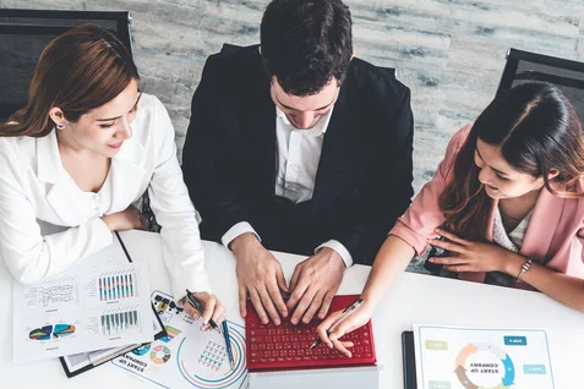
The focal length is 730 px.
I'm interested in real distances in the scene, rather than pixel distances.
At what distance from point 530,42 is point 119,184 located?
88.2 inches

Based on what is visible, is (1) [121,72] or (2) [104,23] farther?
(2) [104,23]

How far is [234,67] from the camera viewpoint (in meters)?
1.88

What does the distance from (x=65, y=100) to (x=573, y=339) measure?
125 cm

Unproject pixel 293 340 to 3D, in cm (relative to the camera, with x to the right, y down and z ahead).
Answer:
(0, 32, 157)

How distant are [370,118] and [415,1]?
5.87 ft

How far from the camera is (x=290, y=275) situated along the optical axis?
1771mm

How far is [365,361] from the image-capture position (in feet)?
4.99

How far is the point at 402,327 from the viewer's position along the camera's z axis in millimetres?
1664

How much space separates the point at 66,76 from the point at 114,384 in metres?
0.67

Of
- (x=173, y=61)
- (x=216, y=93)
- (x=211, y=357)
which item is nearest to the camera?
(x=211, y=357)

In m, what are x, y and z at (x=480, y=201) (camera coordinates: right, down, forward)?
(0.46, 0.02, 1.77)

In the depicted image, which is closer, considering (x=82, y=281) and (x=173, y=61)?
(x=82, y=281)

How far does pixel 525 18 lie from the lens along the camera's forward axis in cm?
344

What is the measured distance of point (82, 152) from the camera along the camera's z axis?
5.96 feet

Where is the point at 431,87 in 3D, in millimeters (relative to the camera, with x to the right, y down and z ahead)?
(608, -466, 3185)

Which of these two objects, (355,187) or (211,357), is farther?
(355,187)

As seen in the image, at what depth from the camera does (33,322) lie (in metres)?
1.63

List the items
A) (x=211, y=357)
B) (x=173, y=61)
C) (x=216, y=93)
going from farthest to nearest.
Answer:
(x=173, y=61) → (x=216, y=93) → (x=211, y=357)

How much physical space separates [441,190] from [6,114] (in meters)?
1.30

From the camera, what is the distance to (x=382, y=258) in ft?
5.75

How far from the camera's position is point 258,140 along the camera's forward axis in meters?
1.94

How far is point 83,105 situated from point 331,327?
0.72 m
